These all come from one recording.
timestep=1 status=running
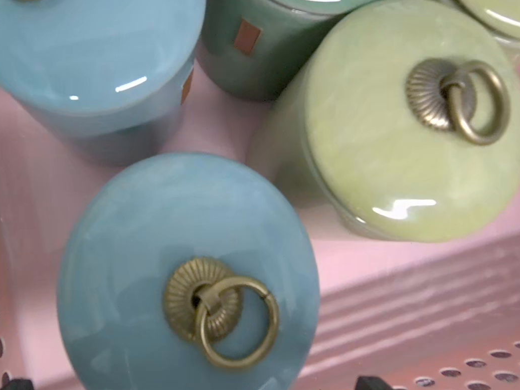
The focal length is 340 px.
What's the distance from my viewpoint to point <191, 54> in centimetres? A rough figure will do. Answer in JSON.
{"estimate_cm": 11}
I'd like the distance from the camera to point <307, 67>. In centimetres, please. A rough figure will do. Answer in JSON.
{"estimate_cm": 12}
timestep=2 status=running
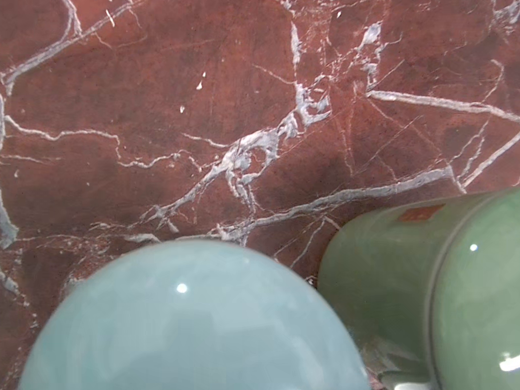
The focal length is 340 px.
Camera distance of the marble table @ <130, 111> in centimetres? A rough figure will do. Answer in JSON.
{"estimate_cm": 17}
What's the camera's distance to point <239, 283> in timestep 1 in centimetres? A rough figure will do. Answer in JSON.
{"estimate_cm": 9}
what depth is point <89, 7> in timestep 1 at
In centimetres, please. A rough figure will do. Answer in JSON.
{"estimate_cm": 9}
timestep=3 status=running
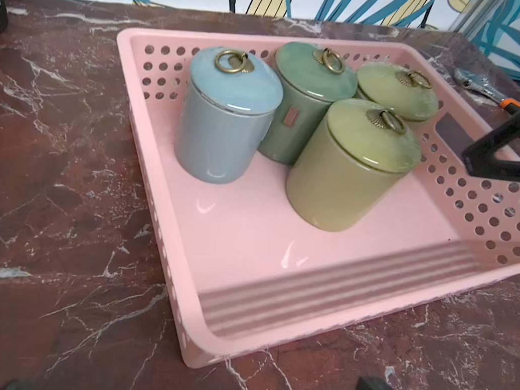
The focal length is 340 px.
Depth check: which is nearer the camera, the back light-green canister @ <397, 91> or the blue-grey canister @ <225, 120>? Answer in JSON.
{"estimate": "blue-grey canister"}
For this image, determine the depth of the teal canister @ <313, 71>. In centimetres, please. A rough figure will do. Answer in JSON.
{"estimate_cm": 31}
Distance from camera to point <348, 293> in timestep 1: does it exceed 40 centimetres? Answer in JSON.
{"estimate": false}
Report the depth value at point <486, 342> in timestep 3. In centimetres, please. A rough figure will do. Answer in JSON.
{"estimate_cm": 33}
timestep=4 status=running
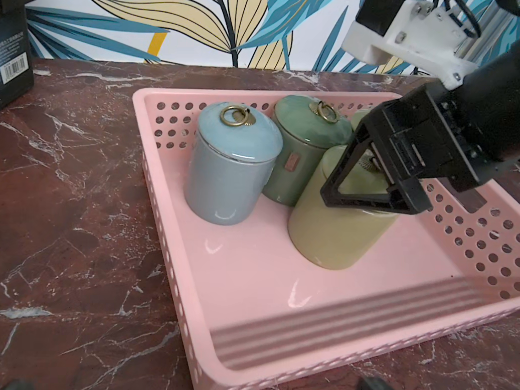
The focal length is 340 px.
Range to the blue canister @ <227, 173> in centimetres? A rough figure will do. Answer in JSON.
{"estimate_cm": 29}
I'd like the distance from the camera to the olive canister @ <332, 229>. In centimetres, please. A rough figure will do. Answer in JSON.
{"estimate_cm": 32}
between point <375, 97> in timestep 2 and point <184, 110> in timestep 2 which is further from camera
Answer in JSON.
{"estimate": "point <375, 97> in timestep 2"}
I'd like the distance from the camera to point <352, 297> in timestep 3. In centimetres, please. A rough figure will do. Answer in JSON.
{"estimate_cm": 31}
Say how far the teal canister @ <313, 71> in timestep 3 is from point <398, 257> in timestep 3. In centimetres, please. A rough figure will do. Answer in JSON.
{"estimate_cm": 18}
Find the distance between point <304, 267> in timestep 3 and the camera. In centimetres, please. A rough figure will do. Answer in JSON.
{"estimate_cm": 30}
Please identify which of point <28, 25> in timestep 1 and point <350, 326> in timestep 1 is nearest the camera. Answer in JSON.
{"estimate": "point <28, 25> in timestep 1"}
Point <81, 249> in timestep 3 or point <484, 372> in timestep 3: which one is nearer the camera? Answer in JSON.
{"estimate": "point <81, 249> in timestep 3"}
